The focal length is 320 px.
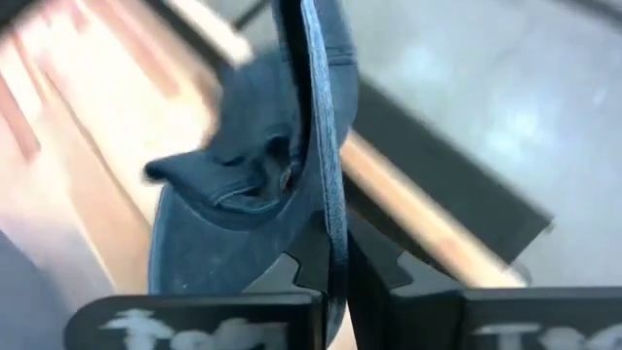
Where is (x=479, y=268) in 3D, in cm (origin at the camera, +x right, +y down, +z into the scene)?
(10.9, 6.1, 20.5)

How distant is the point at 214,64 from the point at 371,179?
0.194 meters

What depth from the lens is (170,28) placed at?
34.5 cm

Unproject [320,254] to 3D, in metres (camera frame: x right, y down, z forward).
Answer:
(0.002, 0.018, 0.073)

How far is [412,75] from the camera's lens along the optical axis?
3.994 feet

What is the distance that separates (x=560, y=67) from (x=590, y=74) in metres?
0.090

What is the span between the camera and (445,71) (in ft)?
3.920

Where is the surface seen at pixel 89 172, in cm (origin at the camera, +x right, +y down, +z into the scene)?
(-22.1, -0.3, 31.2)

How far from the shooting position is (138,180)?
11.65 inches

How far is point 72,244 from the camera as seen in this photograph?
0.291m

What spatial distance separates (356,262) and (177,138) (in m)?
0.266

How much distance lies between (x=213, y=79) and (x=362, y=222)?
26.7 centimetres

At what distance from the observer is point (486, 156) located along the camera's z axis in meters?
1.066

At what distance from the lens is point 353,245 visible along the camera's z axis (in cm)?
8.2

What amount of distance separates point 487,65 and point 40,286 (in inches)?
53.30

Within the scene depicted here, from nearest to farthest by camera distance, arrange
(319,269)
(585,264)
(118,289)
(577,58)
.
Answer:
(319,269), (118,289), (585,264), (577,58)

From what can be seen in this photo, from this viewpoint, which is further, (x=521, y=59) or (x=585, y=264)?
(x=521, y=59)

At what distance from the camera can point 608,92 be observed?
3.424ft

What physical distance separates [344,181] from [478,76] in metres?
1.148

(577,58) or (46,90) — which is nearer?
(46,90)

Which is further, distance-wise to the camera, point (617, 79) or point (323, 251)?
point (617, 79)

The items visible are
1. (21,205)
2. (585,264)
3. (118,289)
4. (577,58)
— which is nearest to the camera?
(118,289)

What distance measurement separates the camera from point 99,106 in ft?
1.102
